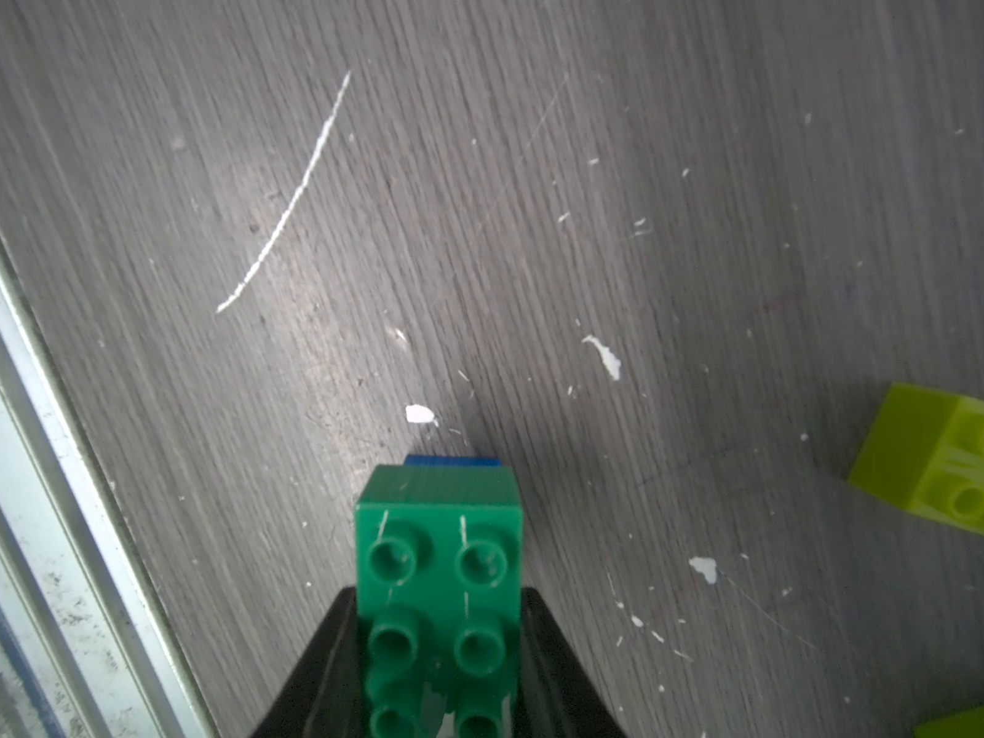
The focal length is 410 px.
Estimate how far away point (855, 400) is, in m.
0.123
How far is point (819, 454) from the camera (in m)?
0.127
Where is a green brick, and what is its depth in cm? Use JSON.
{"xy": [437, 518], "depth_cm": 7.7}
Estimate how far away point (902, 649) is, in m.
0.135
